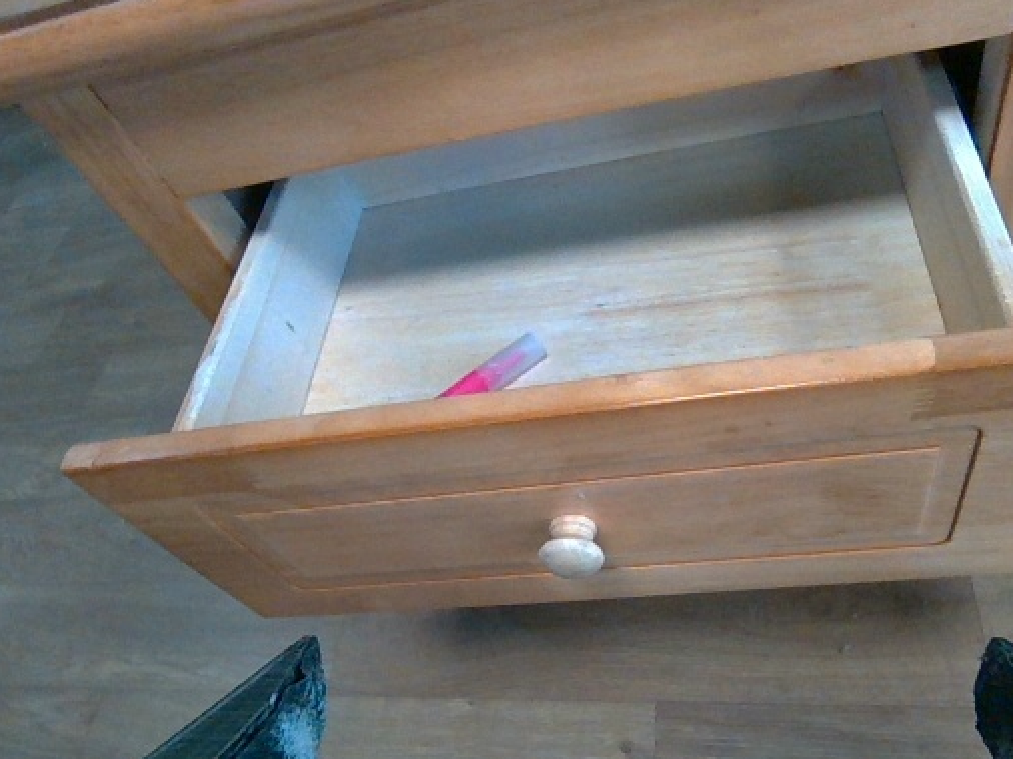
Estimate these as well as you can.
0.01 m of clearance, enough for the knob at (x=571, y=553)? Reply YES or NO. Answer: NO.
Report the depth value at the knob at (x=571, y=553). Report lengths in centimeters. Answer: 30.0 cm.
